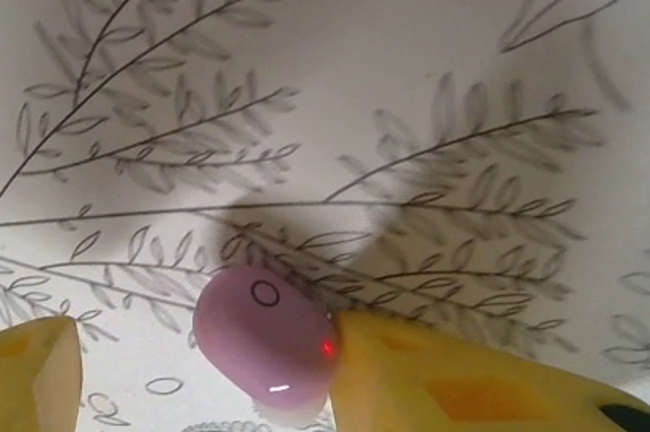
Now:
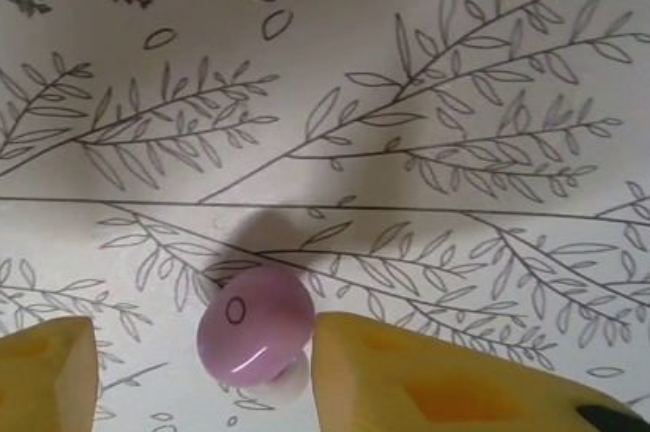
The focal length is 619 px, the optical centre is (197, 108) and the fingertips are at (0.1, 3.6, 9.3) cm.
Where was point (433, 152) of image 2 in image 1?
[132, 152]
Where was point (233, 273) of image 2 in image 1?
[33, 288]
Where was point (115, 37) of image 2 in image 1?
out of view
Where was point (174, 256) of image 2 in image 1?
out of view
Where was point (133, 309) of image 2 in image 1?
out of view
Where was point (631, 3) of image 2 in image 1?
out of view
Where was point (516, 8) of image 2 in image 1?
out of view
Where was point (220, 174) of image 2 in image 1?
out of view
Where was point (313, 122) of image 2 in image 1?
[22, 139]
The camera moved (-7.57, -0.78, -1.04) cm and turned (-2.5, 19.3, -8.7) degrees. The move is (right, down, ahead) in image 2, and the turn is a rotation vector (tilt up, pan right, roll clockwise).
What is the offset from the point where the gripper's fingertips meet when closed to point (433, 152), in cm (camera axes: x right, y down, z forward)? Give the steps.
In image 1: (132, 152)
Lens distortion: small
Corrected for the turn = (132, 152) rotated by (2.5, -19.3, 8.7) degrees = (-99, 99)
Disparity in x = -99 - 433 = -532 px
Pixels from centre = -99 - 197 = -296 px
Depth = (focal length * move right - pixels from centre * move ahead) / disparity = (619 * (-7.57) - (-296) * (-1.04)) / (-532) = (-4685.83 - 307.84) / (-532) = -4993.67 / (-532) = 9.4 cm
Right of the camera = (x - centre x) * depth / focal length = (433 - 197) * 9.4 / 619 = 3.6 cm
Down from the camera = (y - centre y) * depth / focal length = (152 - 108) * 9.4 / 619 = 0.7 cm
Offset = (right, down, depth) - fingertips = (3.6, 0.7, 9.4) - (0.1, 3.6, 9.3) = (3.5, -2.9, 0.1) cm
Would closing now pinch that exact spot? no
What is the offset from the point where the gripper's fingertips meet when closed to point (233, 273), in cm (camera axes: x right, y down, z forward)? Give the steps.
In image 1: (33, 288)
Lens distortion: small
Corrected for the turn = (33, 288) rotated by (2.5, -19.3, 8.7) degrees = (-248, 239)
Disparity in x = -248 - 233 = -481 px
Pixels from centre = -248 - 197 = -445 px
Depth = (focal length * move right - pixels from centre * move ahead) / disparity = (619 * (-7.57) - (-445) * (-1.04)) / (-481) = (-4685.83 - 462.8) / (-481) = -5148.63 / (-481) = 10.7 cm
Right of the camera = (x - centre x) * depth / focal length = (233 - 197) * 10.7 / 619 = 0.6 cm
Down from the camera = (y - centre y) * depth / focal length = (273 - 108) * 10.7 / 619 = 2.9 cm
Offset = (right, down, depth) - fingertips = (0.6, 2.9, 10.7) - (0.1, 3.6, 9.3) = (0.5, -0.7, 1.4) cm
Would closing now pinch that exact spot? no
